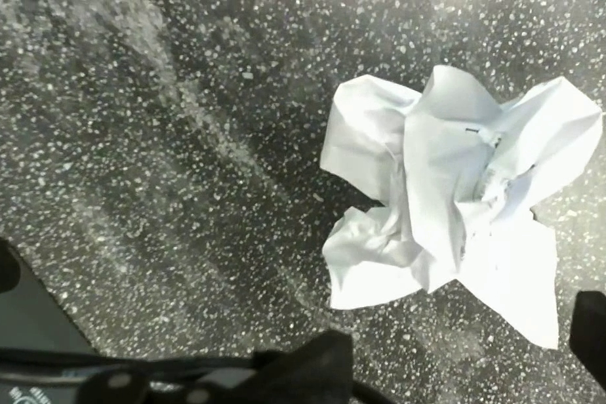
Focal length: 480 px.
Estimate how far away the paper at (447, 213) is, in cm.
20.4
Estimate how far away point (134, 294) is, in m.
0.300
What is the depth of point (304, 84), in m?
0.249
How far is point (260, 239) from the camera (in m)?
0.282
